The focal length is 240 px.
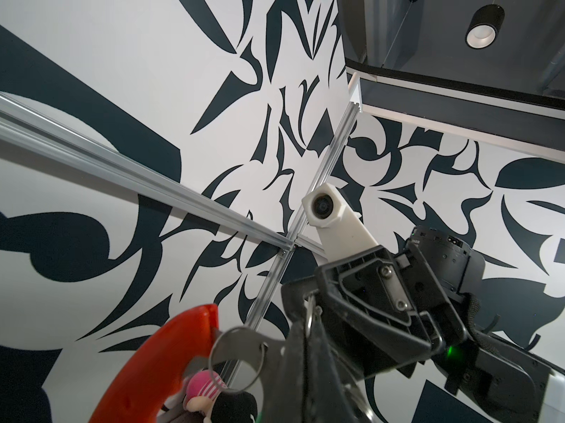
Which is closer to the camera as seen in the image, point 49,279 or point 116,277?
point 49,279

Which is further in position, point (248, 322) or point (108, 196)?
point (248, 322)

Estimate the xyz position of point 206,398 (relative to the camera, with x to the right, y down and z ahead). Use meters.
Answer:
(-0.164, 0.384, 0.554)

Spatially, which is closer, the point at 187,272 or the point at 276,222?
the point at 187,272

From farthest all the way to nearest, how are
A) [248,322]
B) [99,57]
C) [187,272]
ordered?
[248,322]
[187,272]
[99,57]

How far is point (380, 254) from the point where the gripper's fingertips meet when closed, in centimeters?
9.1

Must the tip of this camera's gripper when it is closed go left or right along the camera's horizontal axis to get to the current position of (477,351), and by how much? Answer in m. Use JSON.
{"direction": "right", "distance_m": 0.153}

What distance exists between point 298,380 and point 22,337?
390mm

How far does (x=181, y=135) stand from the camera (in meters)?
0.36

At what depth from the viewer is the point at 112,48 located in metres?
0.26

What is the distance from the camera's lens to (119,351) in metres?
0.42

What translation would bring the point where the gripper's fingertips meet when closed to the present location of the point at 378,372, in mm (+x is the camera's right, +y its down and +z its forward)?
(51, 46, 49)

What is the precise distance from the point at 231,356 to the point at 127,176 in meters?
0.25

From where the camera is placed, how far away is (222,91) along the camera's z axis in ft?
1.25

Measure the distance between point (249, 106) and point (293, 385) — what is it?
0.44 meters

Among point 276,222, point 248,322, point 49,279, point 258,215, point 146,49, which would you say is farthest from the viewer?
point 248,322

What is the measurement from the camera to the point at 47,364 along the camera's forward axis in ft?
1.10

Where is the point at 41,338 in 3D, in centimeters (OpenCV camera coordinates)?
(-28.6, 14.2, 31.8)

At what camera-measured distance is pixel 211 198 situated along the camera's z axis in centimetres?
45.3

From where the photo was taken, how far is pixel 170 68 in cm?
30.8

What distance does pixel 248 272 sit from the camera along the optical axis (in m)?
0.67

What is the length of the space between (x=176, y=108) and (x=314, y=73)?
371 millimetres

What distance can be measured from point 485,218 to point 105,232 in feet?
2.73

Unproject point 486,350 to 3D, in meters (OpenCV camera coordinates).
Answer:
(0.170, 0.108, 0.185)

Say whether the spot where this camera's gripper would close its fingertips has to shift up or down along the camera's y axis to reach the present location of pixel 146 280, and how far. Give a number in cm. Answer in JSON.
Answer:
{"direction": "down", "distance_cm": 5.7}

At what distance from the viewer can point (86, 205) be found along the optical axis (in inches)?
11.85

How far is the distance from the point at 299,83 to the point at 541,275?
73.5cm
